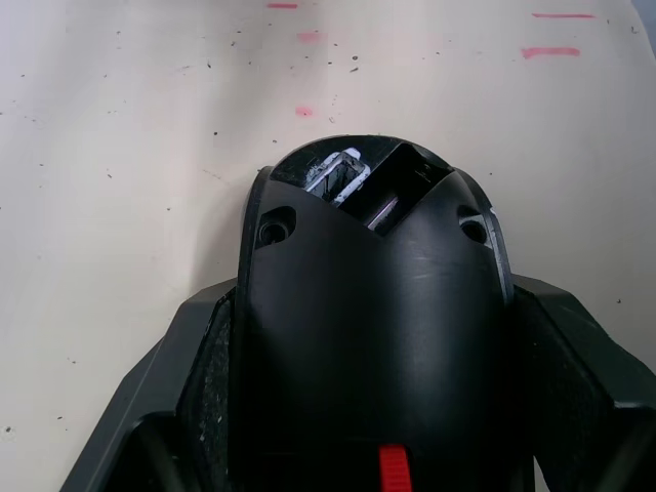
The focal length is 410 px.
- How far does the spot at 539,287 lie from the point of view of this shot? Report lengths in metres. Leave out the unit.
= 0.081
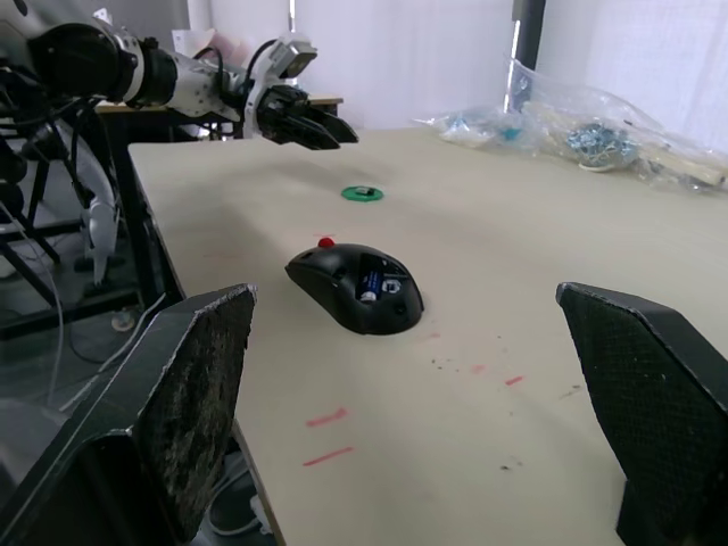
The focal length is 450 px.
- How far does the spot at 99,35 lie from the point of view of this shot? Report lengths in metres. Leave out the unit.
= 0.359
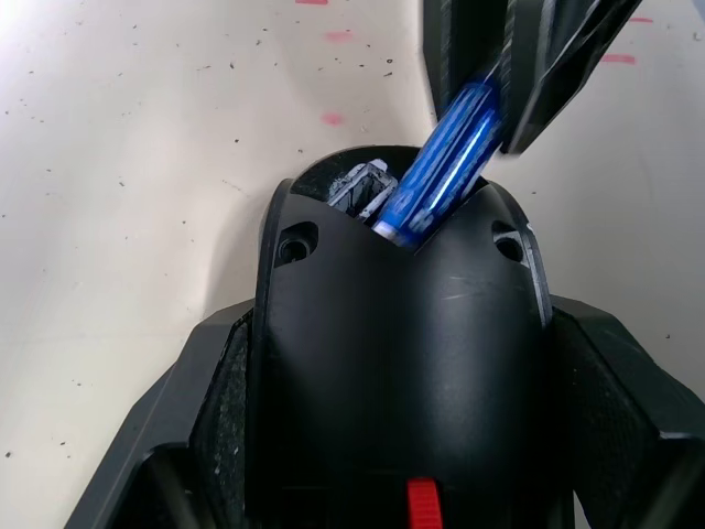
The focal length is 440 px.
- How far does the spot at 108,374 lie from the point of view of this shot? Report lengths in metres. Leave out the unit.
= 0.098
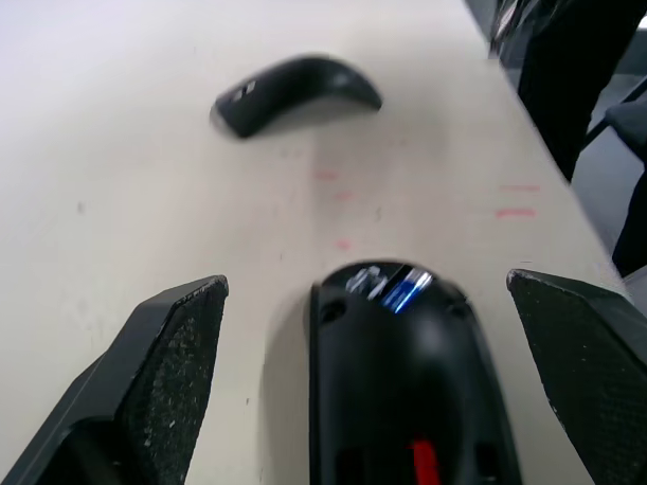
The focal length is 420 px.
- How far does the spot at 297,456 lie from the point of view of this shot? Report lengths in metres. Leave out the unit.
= 0.128
